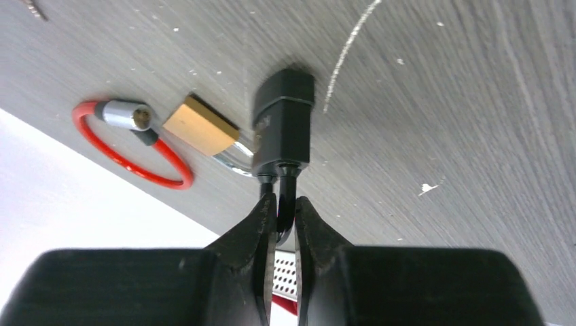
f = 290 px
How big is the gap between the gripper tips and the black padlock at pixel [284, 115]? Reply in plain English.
The fingertips are 0.042 metres from the black padlock at pixel [284, 115].
